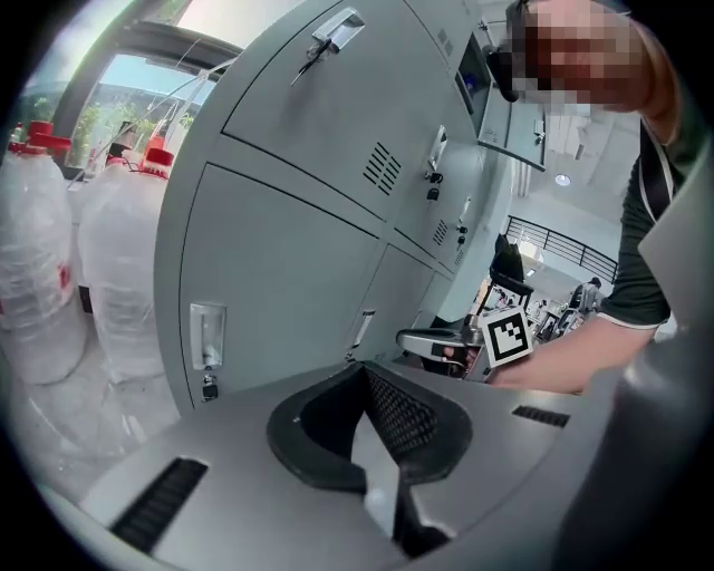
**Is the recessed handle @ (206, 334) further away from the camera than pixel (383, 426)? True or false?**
True.

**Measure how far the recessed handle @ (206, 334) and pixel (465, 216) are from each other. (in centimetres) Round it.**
Around 76 centimetres.

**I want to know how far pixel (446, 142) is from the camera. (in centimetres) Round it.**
Looks like 30 centimetres.

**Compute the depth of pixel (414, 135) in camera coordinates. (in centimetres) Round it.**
Looks like 24 centimetres.

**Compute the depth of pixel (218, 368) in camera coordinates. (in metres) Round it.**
The depth is 0.19 metres.

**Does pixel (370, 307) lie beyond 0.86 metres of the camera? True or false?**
False.

